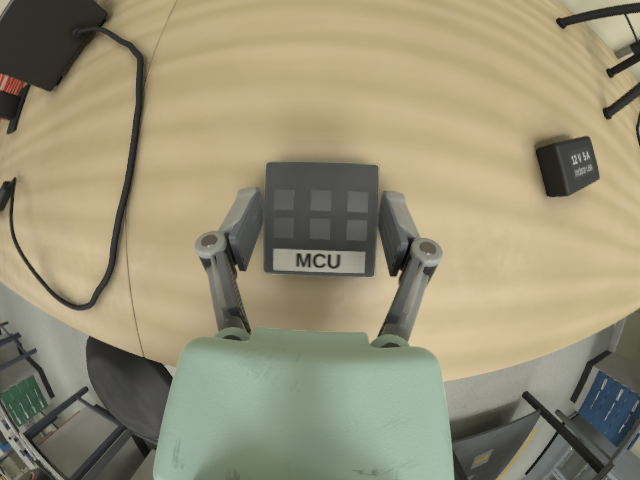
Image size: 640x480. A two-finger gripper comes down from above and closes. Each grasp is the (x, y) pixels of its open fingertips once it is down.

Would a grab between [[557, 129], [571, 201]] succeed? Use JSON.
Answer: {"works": true}

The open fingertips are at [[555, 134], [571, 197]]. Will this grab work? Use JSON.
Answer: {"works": true}

